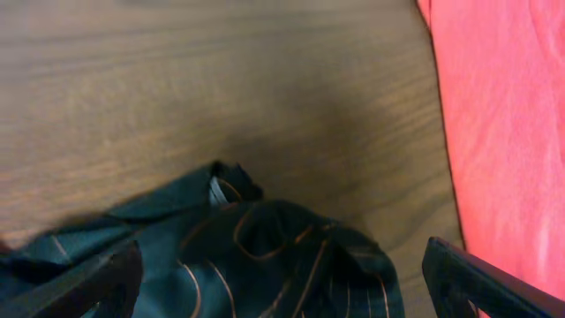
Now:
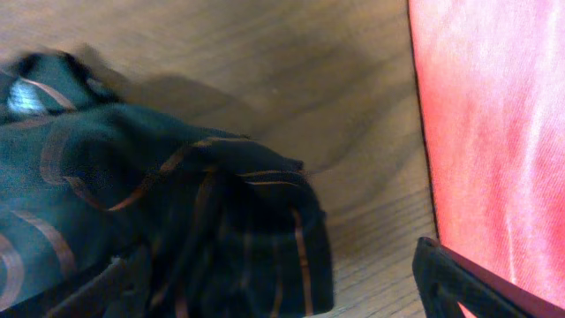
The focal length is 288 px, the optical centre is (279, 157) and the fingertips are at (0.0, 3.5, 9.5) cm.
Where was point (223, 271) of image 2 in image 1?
[328, 311]
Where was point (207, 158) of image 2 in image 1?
[324, 235]
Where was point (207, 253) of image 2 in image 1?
[321, 299]
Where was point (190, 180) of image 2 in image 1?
[313, 248]
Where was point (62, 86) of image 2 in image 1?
[237, 184]
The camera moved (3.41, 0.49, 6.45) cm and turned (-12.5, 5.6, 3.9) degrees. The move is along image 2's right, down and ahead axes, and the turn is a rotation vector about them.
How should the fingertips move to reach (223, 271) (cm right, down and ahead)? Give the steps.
Match in image 1: (328, 311)
Lens distortion: small
With the camera's turn undone = (328, 311) rotated by (12.5, -5.6, -3.9) degrees = (304, 234)
Shift in x = 304 - 223 = 81 px
Pixels from centre = 304 - 279 = 25 px
Depth = (focal length * move right - pixels from centre * move ahead) / shift = (288 * 3.41 - 25 * 6.45) / 81 = (982.08 - 161.25) / 81 = 820.83 / 81 = 10.1 cm
Right of the camera = (x - centre x) * depth / focal length = (223 - 279) * 10.1 / 288 = -2.0 cm
Down from the camera = (y - centre y) * depth / focal length = (271 - 157) * 10.1 / 288 = 4.0 cm
Offset = (right, down, depth) - fingertips = (-2.0, 4.0, 10.1) - (0.0, 3.5, 9.5) = (-2.0, 0.5, 0.6) cm
Is that point where the fingertips would close? yes
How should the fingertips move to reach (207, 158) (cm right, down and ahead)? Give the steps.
Match in image 1: (324, 235)
Lens distortion: small
With the camera's turn undone = (324, 235) rotated by (12.5, -5.6, -3.9) degrees = (297, 168)
Shift in x = 297 - 207 = 90 px
Pixels from centre = 297 - 279 = 18 px
Depth = (focal length * move right - pixels from centre * move ahead) / shift = (288 * 3.41 - 18 * 6.45) / 90 = (982.08 - 116.1) / 90 = 865.98 / 90 = 9.6 cm
Right of the camera = (x - centre x) * depth / focal length = (207 - 279) * 9.6 / 288 = -2.4 cm
Down from the camera = (y - centre y) * depth / focal length = (158 - 157) * 9.6 / 288 = 0.0 cm
Offset = (right, down, depth) - fingertips = (-2.4, 0.0, 9.6) - (0.0, 3.5, 9.5) = (-2.4, -3.5, 0.1) cm
Is that point where the fingertips would close? no
